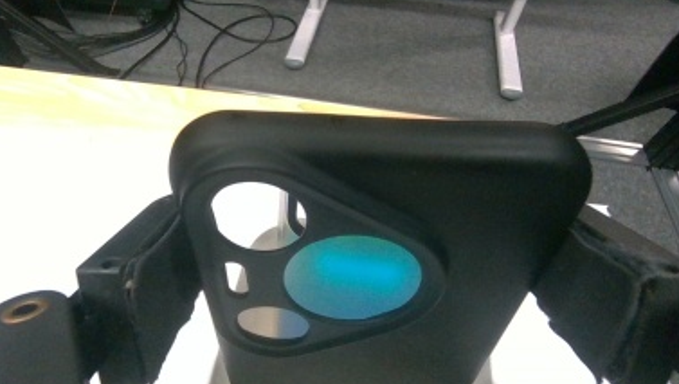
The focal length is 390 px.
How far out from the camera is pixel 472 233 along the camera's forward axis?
7.7cm

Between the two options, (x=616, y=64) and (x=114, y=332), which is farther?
(x=616, y=64)

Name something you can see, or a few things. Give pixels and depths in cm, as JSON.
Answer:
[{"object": "black phone case", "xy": [443, 172], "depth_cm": 7.0}]

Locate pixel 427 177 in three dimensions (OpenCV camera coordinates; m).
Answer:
(0.016, -0.003, 0.071)

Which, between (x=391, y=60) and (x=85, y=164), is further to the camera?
(x=391, y=60)

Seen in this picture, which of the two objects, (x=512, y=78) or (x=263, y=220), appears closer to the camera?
(x=263, y=220)

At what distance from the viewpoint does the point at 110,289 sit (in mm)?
64

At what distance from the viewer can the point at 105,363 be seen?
70mm

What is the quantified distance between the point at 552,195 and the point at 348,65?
1402 millimetres

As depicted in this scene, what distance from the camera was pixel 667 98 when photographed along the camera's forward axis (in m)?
1.012

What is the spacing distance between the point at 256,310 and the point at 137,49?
1.581 m

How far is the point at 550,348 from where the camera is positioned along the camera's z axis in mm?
245

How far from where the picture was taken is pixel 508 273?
0.273 ft

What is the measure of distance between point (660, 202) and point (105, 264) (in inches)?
57.23

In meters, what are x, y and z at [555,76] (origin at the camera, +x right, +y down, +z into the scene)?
(0.771, -0.413, 1.427)

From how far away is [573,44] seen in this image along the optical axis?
1.542m

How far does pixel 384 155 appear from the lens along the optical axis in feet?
0.225
